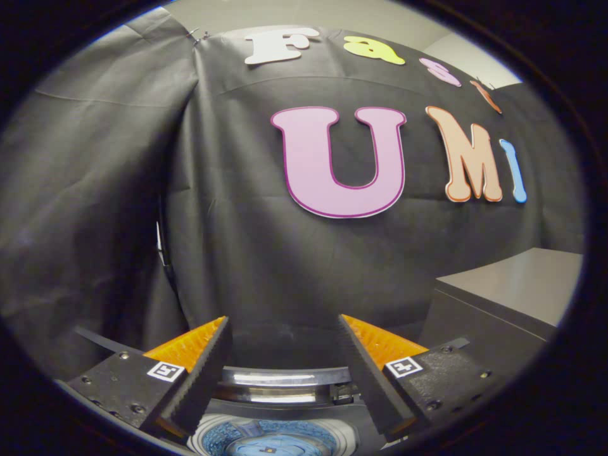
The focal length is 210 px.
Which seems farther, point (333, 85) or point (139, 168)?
point (333, 85)

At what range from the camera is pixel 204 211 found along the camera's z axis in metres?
0.42

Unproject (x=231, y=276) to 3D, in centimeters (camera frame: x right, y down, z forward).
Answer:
(-16.5, 12.7, 44.3)

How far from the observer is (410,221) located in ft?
1.45

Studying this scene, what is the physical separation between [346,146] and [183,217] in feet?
1.32

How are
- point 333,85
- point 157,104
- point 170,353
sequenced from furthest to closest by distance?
point 333,85 > point 157,104 > point 170,353

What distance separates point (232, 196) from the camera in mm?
443

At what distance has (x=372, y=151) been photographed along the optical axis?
1.391 feet

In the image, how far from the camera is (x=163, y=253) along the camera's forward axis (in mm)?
393

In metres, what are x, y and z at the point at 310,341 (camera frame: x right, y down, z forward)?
(0.021, 0.326, 0.448)

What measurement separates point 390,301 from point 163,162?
66.4 centimetres

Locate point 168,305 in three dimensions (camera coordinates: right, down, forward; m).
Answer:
(-0.316, 0.208, 0.379)

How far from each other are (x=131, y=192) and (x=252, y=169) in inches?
10.88

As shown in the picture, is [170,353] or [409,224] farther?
[409,224]

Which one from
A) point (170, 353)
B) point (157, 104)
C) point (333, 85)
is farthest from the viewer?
point (333, 85)

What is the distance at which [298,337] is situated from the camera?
0.45m

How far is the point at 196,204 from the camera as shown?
0.41m

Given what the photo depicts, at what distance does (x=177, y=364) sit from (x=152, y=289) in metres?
0.42

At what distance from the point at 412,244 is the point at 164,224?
22.74 inches

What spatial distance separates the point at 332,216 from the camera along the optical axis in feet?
1.46

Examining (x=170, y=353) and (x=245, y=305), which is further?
(x=245, y=305)

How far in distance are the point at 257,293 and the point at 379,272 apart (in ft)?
0.94

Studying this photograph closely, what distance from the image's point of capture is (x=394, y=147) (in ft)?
1.36
